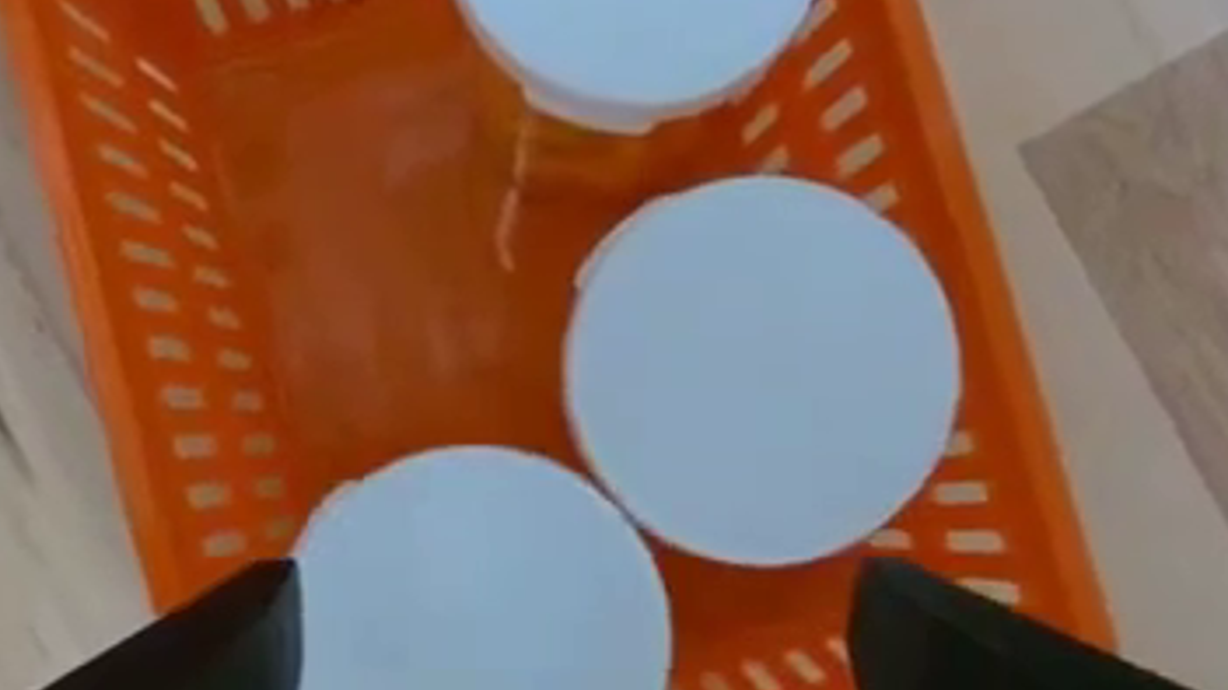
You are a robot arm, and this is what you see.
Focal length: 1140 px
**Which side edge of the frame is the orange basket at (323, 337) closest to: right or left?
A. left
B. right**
A

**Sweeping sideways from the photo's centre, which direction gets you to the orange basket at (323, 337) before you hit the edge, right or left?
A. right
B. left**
B

